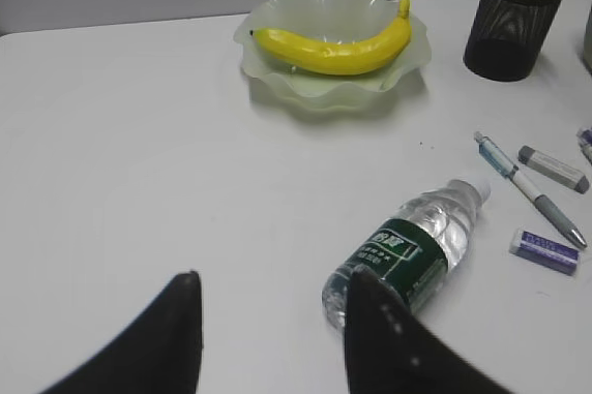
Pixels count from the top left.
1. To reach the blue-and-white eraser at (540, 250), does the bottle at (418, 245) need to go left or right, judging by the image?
right
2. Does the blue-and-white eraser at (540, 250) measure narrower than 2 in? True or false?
True.
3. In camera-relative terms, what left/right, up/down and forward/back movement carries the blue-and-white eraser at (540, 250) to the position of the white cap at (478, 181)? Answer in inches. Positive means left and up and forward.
[1.5, 2.1, 1.1]
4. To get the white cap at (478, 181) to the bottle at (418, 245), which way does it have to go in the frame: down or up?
down
